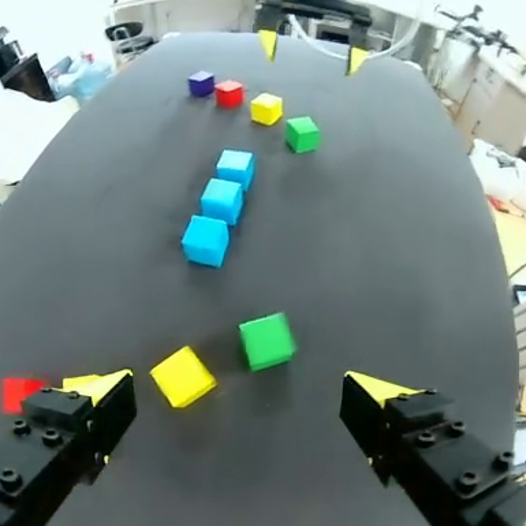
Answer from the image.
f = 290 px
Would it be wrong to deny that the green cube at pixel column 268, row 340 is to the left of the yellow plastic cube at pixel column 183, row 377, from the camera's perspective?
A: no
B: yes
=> A: no
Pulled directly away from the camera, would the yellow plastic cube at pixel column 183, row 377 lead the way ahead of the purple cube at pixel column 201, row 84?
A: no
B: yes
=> A: no
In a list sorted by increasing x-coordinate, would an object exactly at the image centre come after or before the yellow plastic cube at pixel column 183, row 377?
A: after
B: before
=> A: after
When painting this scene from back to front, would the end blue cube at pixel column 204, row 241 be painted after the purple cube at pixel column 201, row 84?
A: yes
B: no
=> A: yes
